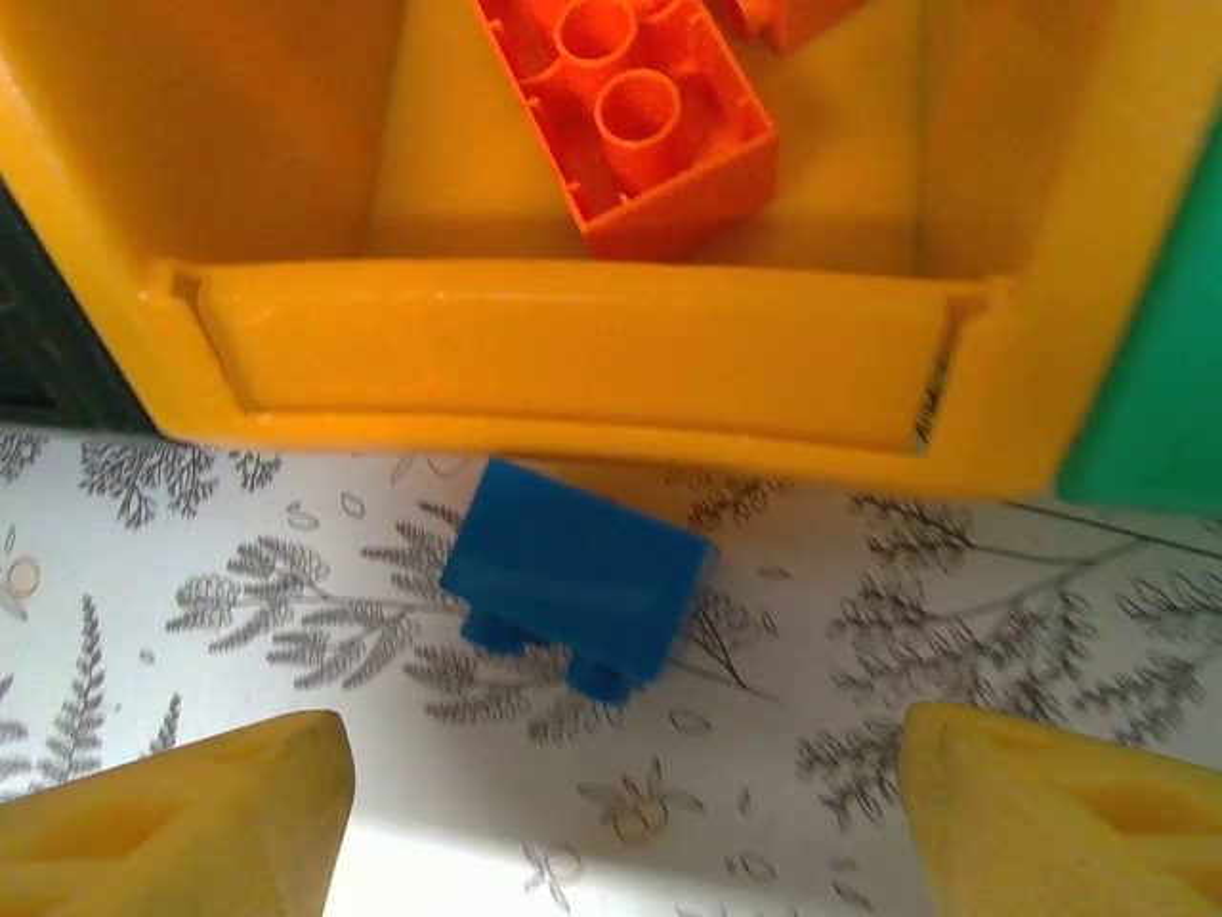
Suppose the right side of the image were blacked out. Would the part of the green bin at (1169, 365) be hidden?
yes
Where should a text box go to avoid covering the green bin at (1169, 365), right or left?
left
